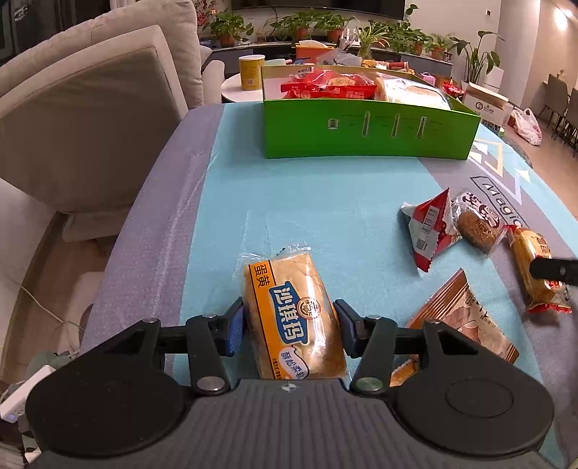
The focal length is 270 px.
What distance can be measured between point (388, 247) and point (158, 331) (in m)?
0.17

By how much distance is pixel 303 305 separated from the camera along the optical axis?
12.7 centimetres

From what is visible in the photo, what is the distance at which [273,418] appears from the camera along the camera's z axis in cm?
4.9

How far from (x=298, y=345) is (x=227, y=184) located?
191mm

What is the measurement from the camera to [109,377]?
53mm

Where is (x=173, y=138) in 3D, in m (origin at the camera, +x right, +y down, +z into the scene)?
(-0.164, -0.148, 0.342)

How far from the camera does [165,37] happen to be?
1.141 feet

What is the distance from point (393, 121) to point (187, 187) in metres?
0.23

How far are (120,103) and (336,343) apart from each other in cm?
48.8

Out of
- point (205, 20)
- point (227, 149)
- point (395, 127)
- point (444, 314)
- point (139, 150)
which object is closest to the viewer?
point (444, 314)

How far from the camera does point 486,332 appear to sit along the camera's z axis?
129mm

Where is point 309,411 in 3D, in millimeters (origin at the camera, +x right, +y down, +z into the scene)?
(4, 37, 51)

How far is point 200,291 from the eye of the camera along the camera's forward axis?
17.7cm

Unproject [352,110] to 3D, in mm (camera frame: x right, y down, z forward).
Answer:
(67, -139, 256)

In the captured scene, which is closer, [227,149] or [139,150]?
[227,149]

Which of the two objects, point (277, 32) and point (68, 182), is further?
point (277, 32)

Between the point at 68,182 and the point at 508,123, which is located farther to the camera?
the point at 508,123

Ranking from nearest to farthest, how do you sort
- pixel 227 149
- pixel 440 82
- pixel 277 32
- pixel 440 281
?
pixel 440 281 < pixel 227 149 < pixel 277 32 < pixel 440 82

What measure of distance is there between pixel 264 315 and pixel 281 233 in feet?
0.32

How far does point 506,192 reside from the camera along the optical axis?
0.862ft

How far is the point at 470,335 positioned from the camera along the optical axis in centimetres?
13.2

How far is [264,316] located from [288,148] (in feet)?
0.70

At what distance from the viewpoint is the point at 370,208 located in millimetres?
235
